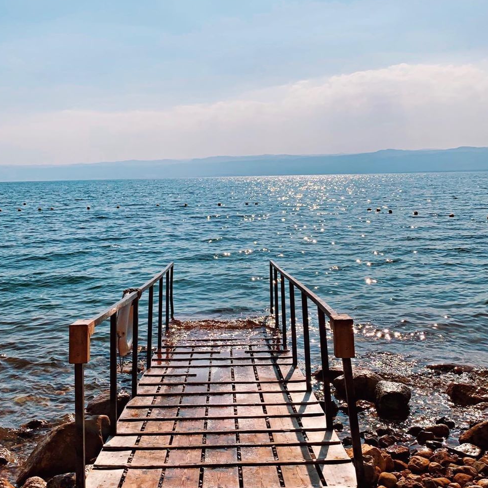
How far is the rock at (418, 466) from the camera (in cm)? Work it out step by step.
Edges: (407, 463), (429, 463)
Physical size ≈ 24.3 cm
Size in the image = 429 - 407 = 22 px
Focal length ≈ 500 px
Depth = focal length · physical size / size in the image = 500 · 24.3 / 22 = 552.3 cm
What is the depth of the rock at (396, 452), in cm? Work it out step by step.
Edges: (385, 449), (410, 455)
Physical size ≈ 29.4 cm
Size in the image = √((410 - 385)² + (455 - 449)²) = 26 px
Depth = focal length · physical size / size in the image = 500 · 29.4 / 26 = 565.4 cm
